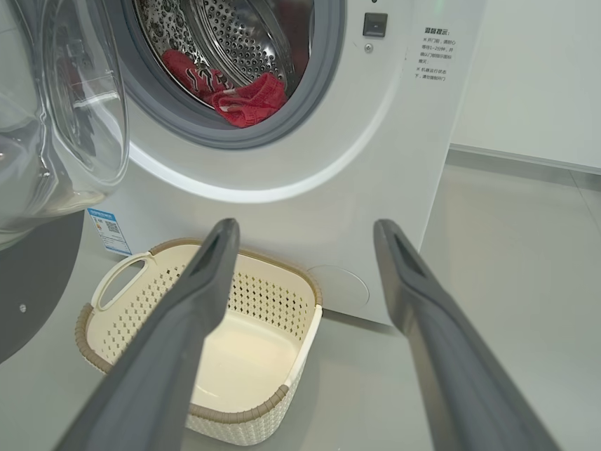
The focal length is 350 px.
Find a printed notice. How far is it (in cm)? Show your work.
Position in the image: (437, 44)
Edges: (431, 80), (439, 28)
Apparent span = sqrt((439 - 431)^2 + (80 - 28)^2) = 53 px
True span ≈ 4.4 cm
Distance = focal length * true span / apparent span = 350 * 4.4 / 53 = 29.1 cm
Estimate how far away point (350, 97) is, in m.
0.370
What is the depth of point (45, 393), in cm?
47.8
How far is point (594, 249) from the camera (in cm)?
72.7
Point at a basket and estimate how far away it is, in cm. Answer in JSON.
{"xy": [256, 346], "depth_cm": 53.5}
